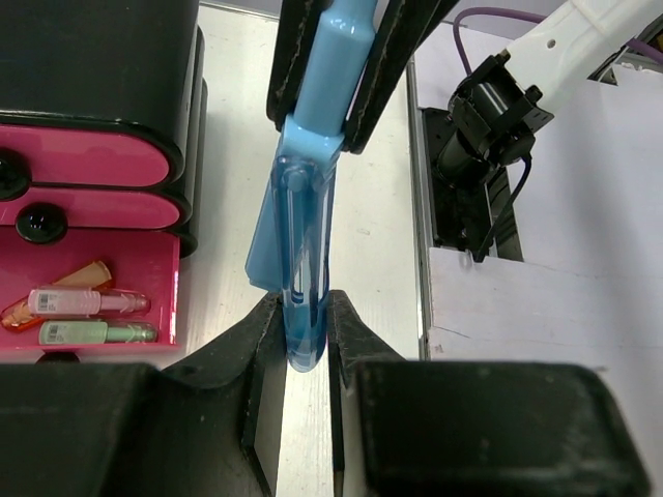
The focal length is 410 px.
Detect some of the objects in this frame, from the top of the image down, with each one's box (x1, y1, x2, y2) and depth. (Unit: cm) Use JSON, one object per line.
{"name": "black and pink drawer box", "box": [0, 0, 207, 353], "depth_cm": 22.2}
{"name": "pink bottle", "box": [28, 287, 150, 317], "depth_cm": 30.9}

